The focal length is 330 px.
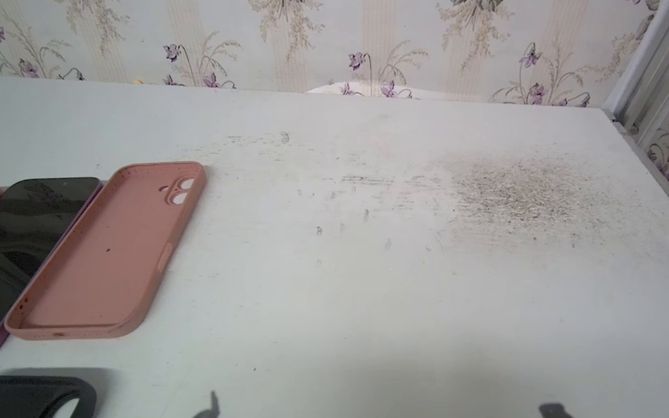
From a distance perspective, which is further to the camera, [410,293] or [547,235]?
[547,235]

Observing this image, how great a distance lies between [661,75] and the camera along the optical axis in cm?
35.3

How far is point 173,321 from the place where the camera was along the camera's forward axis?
0.695 feet

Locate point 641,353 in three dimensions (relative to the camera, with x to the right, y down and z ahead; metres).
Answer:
(0.180, 0.079, 0.167)

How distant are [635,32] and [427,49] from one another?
23.6cm

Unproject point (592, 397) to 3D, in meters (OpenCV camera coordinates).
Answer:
(0.138, 0.094, 0.154)

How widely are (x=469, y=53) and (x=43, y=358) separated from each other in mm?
463

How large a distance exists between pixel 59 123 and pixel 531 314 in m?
0.479

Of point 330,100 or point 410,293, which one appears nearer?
point 410,293

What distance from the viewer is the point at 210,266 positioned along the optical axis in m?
0.241

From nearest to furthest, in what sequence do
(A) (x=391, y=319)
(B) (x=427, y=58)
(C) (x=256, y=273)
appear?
(A) (x=391, y=319)
(C) (x=256, y=273)
(B) (x=427, y=58)

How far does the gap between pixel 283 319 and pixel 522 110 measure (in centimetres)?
34.6

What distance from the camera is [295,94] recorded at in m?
0.423

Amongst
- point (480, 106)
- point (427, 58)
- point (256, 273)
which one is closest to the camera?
point (256, 273)

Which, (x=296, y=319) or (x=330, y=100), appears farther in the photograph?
(x=330, y=100)

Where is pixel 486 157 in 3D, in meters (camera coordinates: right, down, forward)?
(0.148, -0.046, 0.310)

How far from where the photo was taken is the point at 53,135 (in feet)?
1.243

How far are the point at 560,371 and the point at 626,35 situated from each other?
39.6 cm

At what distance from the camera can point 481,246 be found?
23.4cm

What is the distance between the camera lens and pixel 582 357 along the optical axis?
0.169m

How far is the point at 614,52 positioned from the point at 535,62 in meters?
0.089

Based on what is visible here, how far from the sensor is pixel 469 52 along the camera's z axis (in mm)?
405

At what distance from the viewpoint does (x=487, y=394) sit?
162 mm
